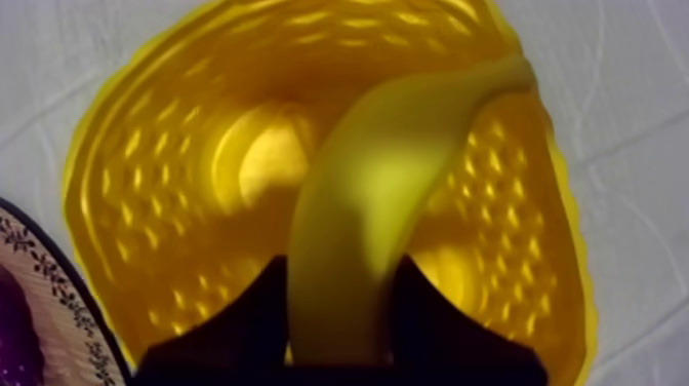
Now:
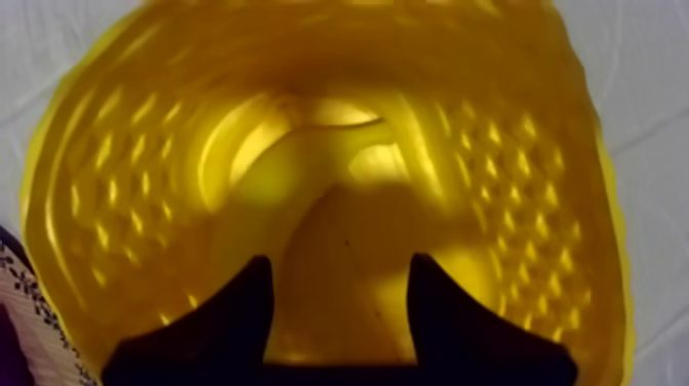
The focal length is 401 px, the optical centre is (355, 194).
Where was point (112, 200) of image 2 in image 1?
[136, 187]
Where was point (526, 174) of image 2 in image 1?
[497, 171]
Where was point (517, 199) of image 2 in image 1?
[492, 196]
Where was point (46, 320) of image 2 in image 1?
[62, 301]
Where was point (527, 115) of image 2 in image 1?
[495, 119]
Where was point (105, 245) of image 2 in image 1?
[128, 223]
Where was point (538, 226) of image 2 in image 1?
[510, 218]
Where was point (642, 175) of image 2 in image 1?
[623, 184]
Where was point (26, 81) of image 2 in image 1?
[56, 82]
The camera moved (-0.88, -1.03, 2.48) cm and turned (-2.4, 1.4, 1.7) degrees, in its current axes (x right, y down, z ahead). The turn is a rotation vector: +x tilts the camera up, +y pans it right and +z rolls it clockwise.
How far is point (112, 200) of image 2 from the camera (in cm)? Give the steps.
In image 1: (136, 187)
Lens distortion: too large to triangulate
Depth ≈ 14.0 cm
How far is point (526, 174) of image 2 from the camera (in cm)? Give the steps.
In image 1: (497, 171)
Lens distortion: too large to triangulate
Depth ≈ 14.9 cm
